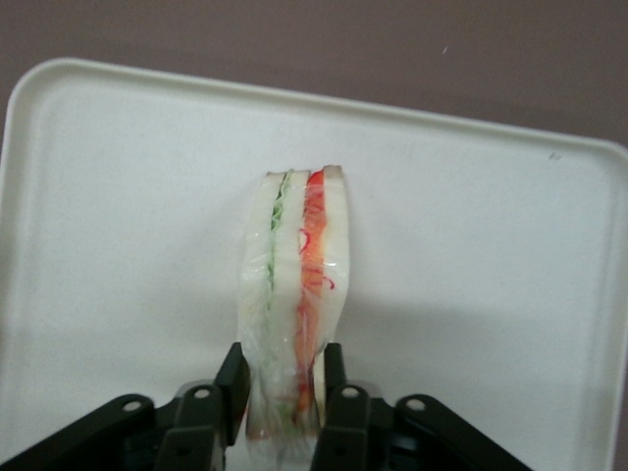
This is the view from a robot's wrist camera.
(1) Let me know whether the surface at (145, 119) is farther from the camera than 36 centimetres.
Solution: no
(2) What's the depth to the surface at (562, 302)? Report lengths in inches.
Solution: 9.4 inches
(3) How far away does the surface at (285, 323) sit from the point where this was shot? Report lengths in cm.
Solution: 14.7 centimetres
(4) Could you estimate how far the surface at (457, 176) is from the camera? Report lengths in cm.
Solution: 23.3 centimetres
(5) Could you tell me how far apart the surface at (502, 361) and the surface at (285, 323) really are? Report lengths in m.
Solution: 0.162 metres
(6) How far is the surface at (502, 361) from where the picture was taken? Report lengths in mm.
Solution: 236 millimetres
